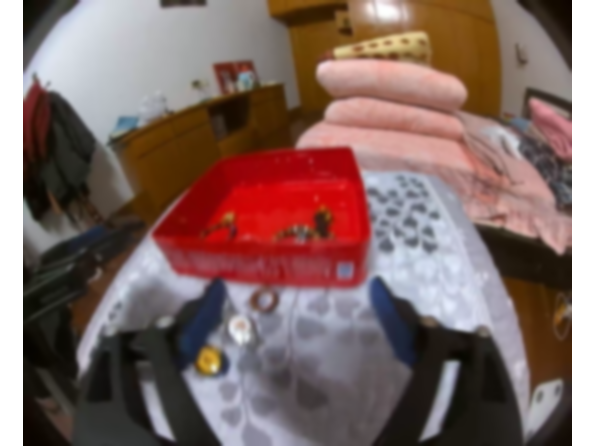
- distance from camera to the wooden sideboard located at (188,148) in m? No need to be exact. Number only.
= 1.45
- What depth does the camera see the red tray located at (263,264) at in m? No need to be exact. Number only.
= 0.19
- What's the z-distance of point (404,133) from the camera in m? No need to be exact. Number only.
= 0.72
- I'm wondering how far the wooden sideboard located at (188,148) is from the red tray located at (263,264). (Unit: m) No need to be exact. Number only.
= 1.66
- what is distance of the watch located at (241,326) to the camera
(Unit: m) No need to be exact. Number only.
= 0.18
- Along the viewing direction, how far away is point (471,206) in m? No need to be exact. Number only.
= 0.55
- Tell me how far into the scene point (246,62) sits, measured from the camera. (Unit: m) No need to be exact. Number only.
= 2.19
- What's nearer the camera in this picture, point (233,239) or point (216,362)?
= point (216,362)
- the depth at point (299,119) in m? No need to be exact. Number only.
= 3.06
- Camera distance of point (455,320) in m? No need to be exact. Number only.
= 0.15
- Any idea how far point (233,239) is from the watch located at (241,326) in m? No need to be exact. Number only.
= 0.14
